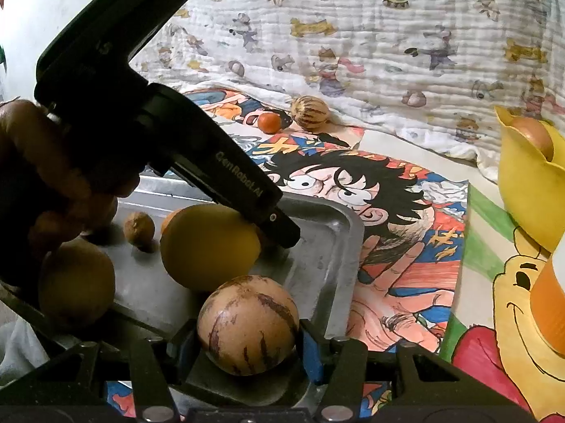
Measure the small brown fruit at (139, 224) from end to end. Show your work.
True size ≈ 2.9 cm
Endpoints: (139, 212), (139, 247)
Size in the image = 247 - 212 = 35 px
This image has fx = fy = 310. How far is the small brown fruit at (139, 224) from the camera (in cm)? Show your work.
Distance = focal length × true size / size in the image = 310 × 2.9 / 35 = 25.7 cm
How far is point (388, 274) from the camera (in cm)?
20.2
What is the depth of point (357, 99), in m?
0.39
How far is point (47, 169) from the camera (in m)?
0.12
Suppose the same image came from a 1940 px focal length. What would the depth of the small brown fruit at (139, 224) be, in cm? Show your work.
Distance = focal length × true size / size in the image = 1940 × 2.9 / 35 = 160.7 cm
